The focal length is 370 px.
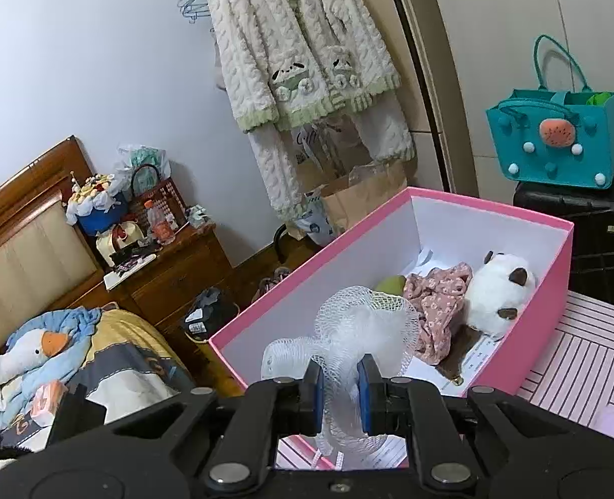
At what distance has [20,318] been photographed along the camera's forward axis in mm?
1154

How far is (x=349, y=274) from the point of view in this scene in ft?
1.27

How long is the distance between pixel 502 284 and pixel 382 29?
3.682 feet

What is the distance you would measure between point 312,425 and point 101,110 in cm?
155.4

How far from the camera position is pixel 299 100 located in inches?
41.24

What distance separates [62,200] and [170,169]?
472mm

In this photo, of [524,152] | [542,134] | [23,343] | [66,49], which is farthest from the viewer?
[66,49]

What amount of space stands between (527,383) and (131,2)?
1.70 metres

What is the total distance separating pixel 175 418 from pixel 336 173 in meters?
1.65

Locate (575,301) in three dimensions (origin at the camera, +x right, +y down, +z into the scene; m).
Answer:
(0.280, 0.050, 0.318)

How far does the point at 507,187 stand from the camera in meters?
1.01

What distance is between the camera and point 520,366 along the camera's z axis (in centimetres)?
24.8

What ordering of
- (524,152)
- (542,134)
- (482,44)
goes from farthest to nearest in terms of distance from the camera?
1. (482,44)
2. (524,152)
3. (542,134)

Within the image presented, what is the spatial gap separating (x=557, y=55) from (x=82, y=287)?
170.3cm

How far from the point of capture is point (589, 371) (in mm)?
251

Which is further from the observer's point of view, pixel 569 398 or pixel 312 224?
pixel 312 224

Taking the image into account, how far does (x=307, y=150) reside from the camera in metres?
1.66

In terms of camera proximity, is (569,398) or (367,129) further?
(367,129)

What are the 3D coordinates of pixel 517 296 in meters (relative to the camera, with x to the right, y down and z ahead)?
(0.183, 0.039, 0.290)

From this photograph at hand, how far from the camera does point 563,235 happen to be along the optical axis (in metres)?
0.27

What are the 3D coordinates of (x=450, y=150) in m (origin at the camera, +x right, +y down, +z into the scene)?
(0.507, -0.367, 1.252)

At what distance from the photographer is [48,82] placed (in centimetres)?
111.1
